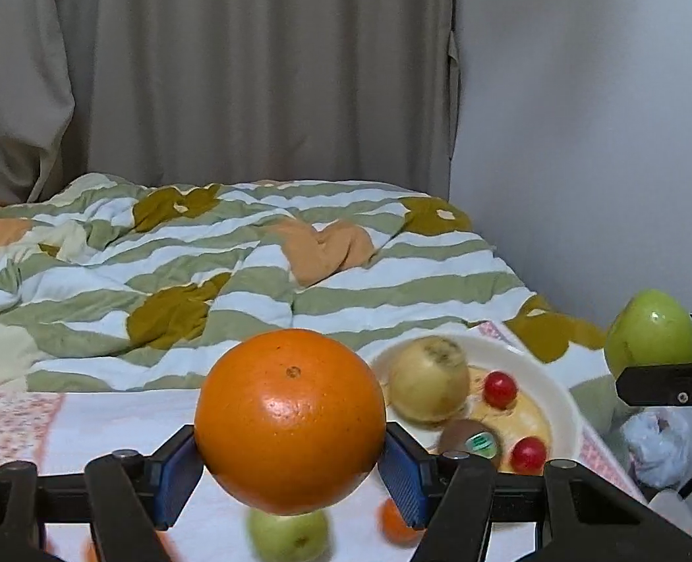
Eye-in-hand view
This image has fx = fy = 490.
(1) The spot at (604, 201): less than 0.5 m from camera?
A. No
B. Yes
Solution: A
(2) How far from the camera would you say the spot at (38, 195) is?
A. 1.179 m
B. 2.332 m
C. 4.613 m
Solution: A
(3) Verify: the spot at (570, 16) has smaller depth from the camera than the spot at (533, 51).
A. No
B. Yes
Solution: B
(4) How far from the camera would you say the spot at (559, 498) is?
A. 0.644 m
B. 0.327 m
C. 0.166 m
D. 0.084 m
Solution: D
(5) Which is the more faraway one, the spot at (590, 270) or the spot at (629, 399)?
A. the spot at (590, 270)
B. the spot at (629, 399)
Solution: A
